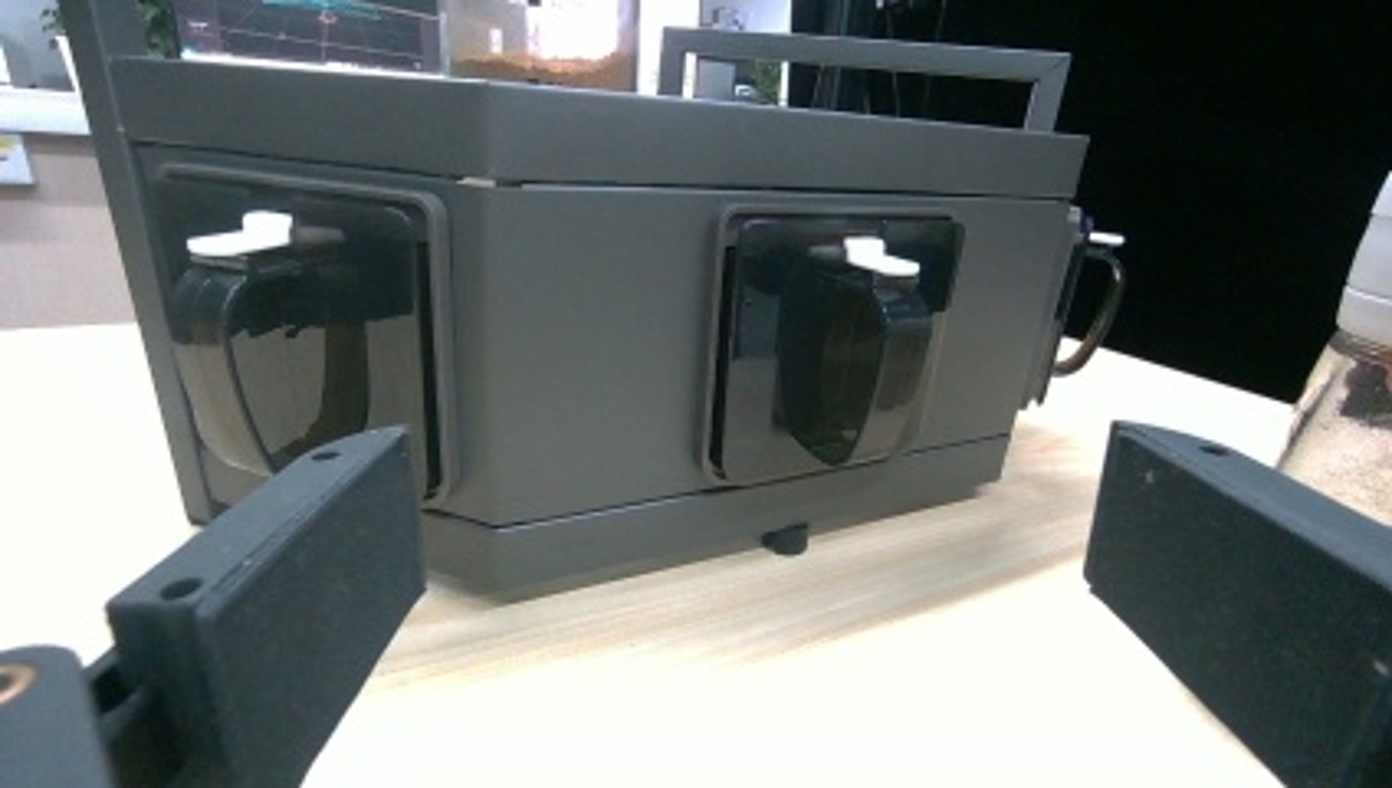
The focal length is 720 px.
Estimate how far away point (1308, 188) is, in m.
0.92
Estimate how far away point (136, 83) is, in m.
0.19
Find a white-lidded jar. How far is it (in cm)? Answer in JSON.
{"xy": [1354, 395], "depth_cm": 19.1}
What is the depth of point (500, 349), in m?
0.18
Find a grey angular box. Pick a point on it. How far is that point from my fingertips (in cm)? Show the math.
Where the fingertips would meet: pixel (756, 442), depth ≈ 11.4 cm
Grey angular box: pixel (592, 329), depth ≈ 19.3 cm
Forward = object depth - fingertip depth = 19.3 - 11.4 = 7.9 cm
Right of the fingertips ≈ -3.7 cm
Down from the fingertips ≈ -2.5 cm
Total distance = √(forward² + right² + down²) = √(7.9² + (-3.7)² + (-2.5)²) = 9.1 cm
